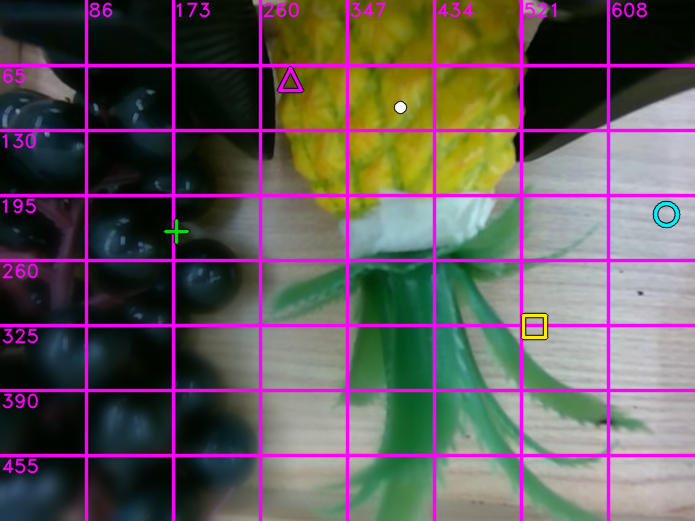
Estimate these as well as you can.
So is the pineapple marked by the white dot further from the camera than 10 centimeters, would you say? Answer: No.
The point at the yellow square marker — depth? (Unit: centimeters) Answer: 13.0 centimeters.
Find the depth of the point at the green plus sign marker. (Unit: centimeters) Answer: 13.3 centimeters.
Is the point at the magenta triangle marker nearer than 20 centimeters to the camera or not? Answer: Yes.
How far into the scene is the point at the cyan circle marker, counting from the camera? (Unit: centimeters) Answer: 13.0 centimeters.
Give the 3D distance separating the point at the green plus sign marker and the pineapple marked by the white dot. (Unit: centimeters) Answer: 8.7 centimeters.
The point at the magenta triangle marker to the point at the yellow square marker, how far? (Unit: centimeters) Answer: 10.0 centimeters.
